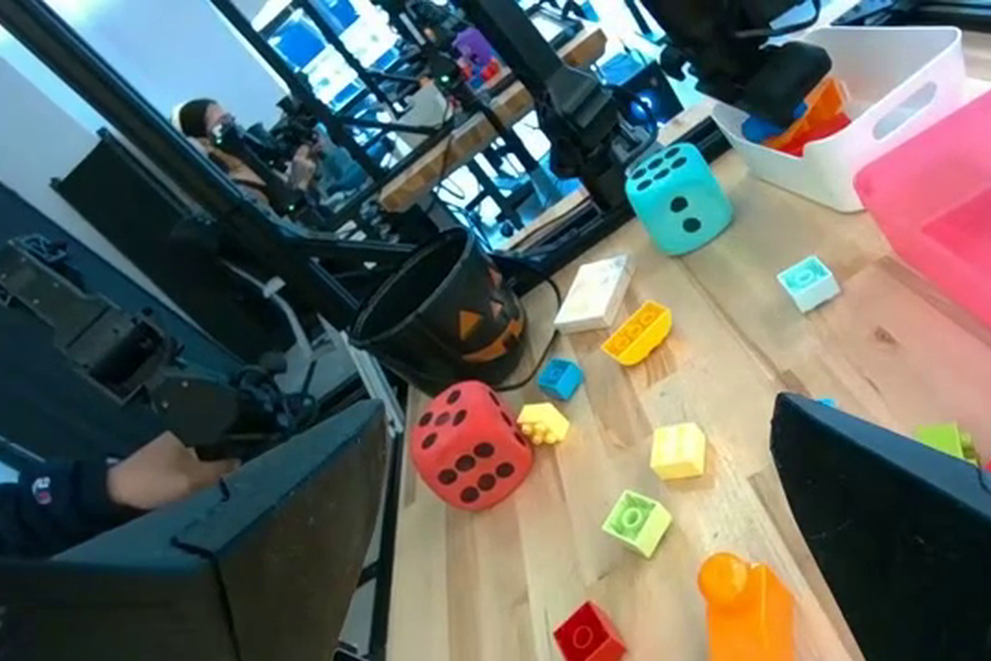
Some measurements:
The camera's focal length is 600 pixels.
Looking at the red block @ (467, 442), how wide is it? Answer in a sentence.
My estimate is 9.0cm.
